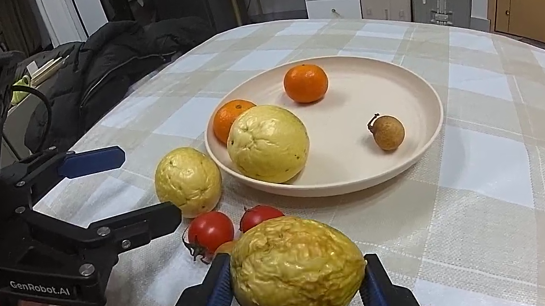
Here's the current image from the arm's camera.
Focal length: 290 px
If the camera's far clipping plane were pulled steadily inward, which of the big pale yellow fruit @ (268,143) or the wrinkly yellow fruit @ (296,272) would get clipped first?
(1) the wrinkly yellow fruit (2) the big pale yellow fruit
(2)
Moving straight from the camera at a steady speed, which of the big pale yellow fruit @ (268,143) or the wrinkly yellow fruit @ (296,272) would be reached sooner?
(1) the wrinkly yellow fruit (2) the big pale yellow fruit
(1)
